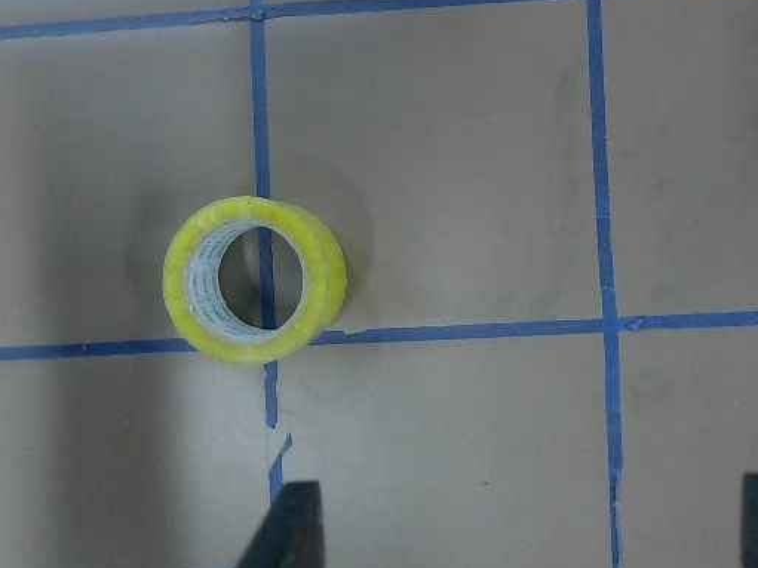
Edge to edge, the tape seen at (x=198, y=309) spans 11.6 centimetres.
